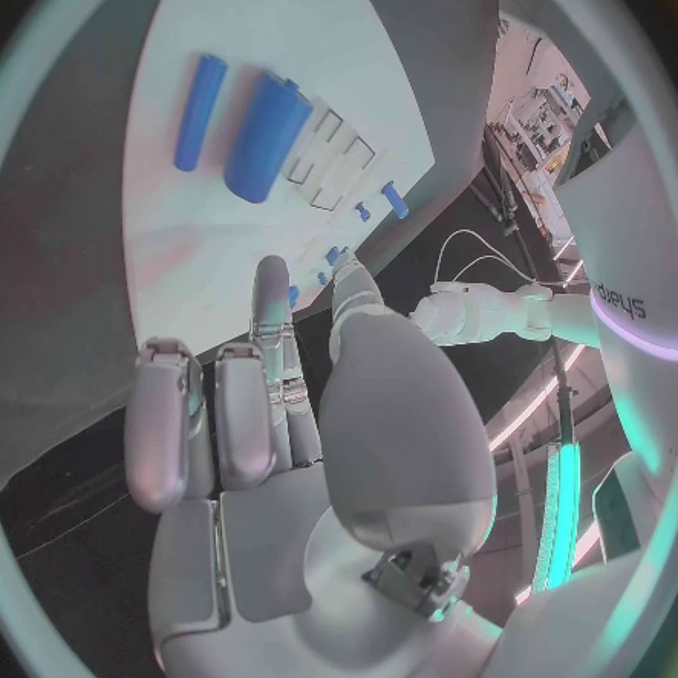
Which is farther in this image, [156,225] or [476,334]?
[476,334]

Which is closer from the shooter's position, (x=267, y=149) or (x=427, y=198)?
(x=267, y=149)

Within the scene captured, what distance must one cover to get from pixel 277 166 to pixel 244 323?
0.270 m

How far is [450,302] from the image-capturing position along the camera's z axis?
1.290ft

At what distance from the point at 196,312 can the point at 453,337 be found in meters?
0.458

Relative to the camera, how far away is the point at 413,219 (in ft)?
1.680

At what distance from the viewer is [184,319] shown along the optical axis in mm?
199

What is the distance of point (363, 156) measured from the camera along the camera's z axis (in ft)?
0.533

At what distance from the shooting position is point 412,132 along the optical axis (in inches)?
7.72

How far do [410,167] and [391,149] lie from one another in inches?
3.24

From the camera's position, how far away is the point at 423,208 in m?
0.486

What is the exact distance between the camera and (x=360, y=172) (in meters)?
0.179

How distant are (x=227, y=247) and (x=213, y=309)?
3.64 inches

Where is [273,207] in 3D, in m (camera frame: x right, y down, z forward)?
(-0.060, -0.099, 0.173)

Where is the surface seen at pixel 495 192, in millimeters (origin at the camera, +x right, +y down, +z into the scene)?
(594, -443, 580)

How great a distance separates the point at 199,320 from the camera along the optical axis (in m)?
0.226

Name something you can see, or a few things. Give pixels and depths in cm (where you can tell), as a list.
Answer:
- cylinder (267, 136): 8.8 cm
- palm (273, 498)
